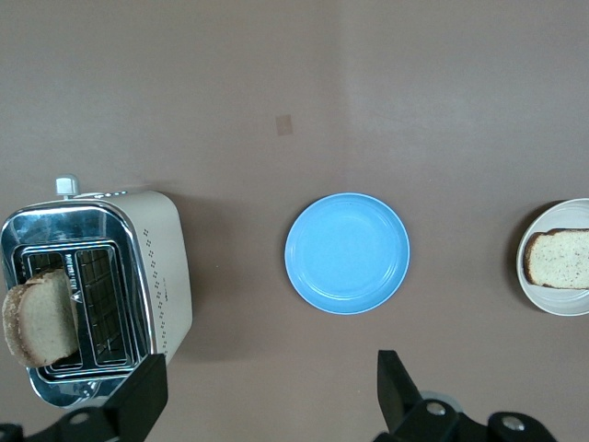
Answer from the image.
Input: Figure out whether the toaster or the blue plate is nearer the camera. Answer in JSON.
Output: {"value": "toaster"}
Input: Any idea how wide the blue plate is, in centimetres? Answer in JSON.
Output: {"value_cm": 19.7}
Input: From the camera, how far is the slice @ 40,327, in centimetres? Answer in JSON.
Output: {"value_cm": 38.0}
